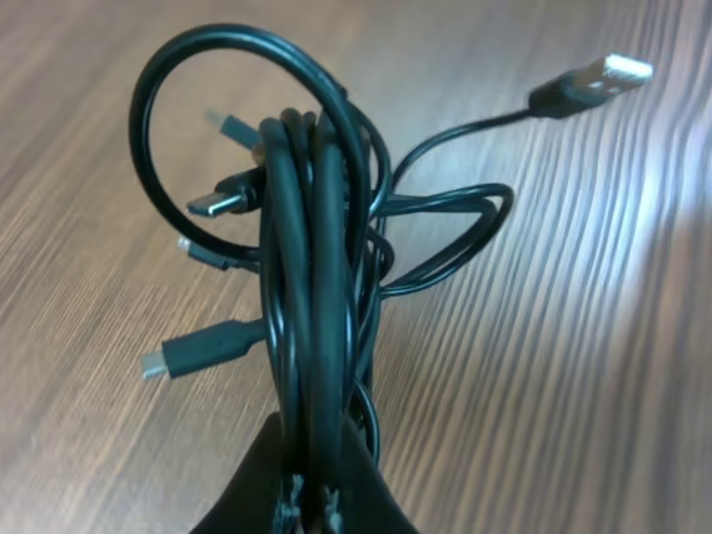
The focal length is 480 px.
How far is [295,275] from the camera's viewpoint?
0.252 ft

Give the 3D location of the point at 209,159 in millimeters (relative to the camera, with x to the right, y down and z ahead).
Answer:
(-97, -71, 311)

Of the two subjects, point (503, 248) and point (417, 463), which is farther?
point (503, 248)

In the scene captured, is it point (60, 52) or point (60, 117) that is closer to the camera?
point (60, 117)

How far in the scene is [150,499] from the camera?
0.23 metres

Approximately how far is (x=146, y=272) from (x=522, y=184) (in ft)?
0.80

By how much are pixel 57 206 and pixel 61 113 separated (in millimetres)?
75

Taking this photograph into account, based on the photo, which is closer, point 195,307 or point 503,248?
point 195,307

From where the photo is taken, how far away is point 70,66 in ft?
1.09

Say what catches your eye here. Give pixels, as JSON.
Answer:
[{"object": "cords", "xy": [298, 254]}, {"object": "silvery USB plug", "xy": [597, 77]}]

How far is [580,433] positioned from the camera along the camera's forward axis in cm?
26.6

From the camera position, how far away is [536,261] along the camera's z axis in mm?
303

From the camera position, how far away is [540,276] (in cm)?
30.0

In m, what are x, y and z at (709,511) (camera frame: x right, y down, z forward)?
(0.178, 0.124, 0.258)

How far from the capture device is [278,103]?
334 mm

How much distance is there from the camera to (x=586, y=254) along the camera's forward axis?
30.9 cm

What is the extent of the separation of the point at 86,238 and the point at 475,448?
0.26m
